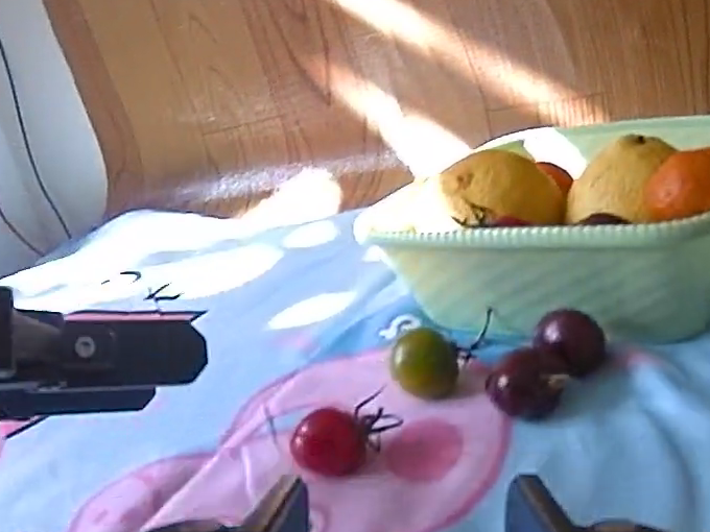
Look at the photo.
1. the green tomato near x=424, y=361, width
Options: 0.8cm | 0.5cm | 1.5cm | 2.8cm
2.8cm
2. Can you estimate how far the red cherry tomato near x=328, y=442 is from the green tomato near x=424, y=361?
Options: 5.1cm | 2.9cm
5.1cm
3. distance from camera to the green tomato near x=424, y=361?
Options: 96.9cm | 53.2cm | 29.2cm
29.2cm
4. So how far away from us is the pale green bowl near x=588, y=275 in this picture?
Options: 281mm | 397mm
281mm
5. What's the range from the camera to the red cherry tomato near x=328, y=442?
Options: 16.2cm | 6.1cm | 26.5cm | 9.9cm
26.5cm
